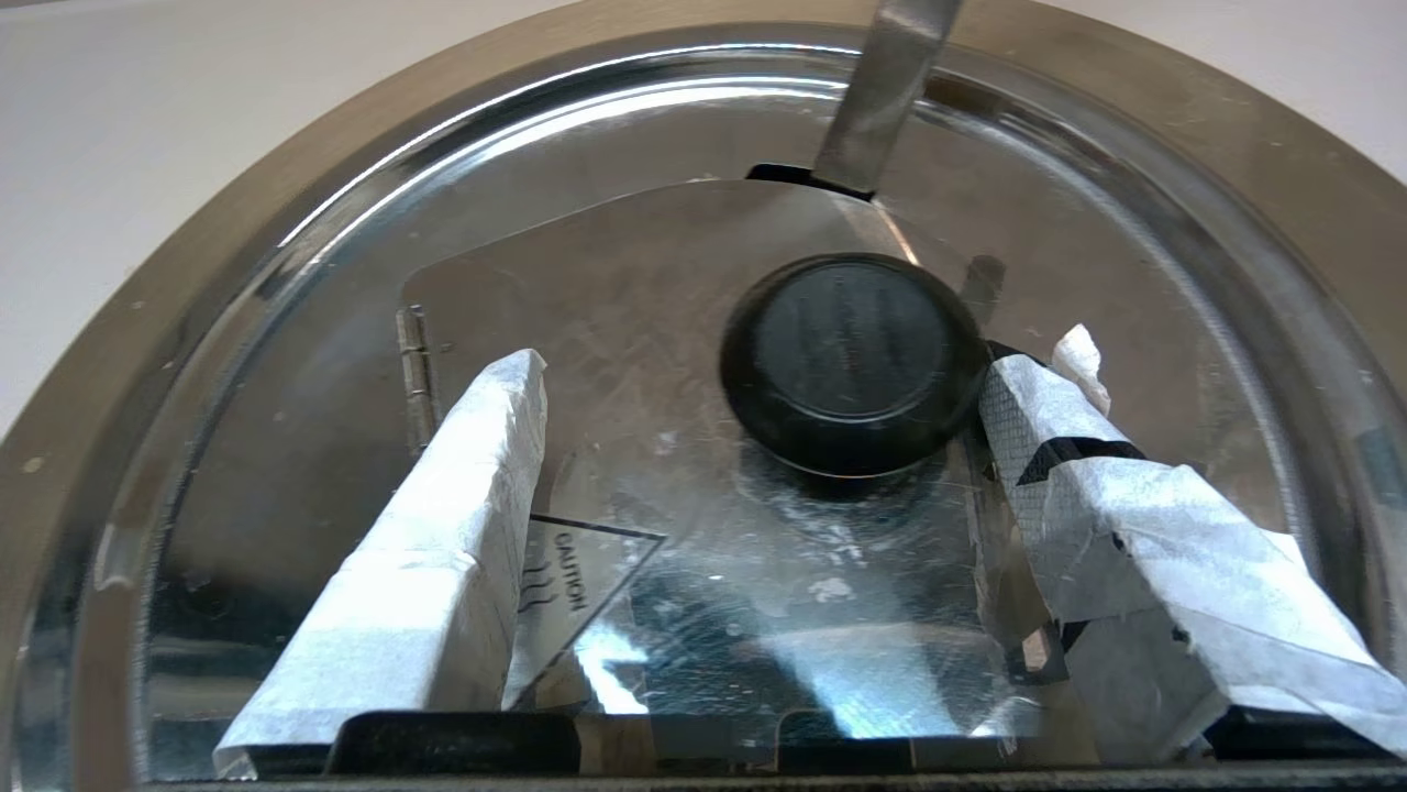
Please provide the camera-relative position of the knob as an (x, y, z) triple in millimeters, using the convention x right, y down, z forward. (22, -6, 110)
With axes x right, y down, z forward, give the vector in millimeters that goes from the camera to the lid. (-10, -25, 146)
